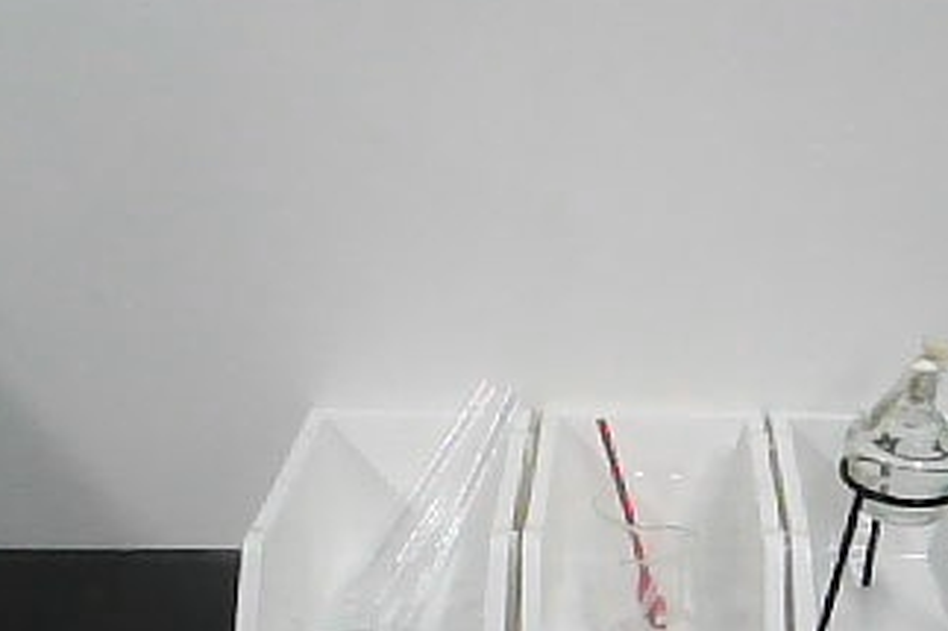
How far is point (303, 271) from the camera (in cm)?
96.7
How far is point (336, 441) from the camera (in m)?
1.003
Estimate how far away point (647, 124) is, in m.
0.930
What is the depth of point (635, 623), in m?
0.964
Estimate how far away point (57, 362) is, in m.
1.006
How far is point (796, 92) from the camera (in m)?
0.921
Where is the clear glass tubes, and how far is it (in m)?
(441, 518), 0.998 m
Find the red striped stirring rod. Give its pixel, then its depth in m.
(655, 606), 0.960 m
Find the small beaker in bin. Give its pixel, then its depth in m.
(667, 547), 1.001 m
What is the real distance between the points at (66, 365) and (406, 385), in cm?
23.7
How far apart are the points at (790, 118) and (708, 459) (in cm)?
24.0
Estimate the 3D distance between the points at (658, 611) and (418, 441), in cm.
20.7
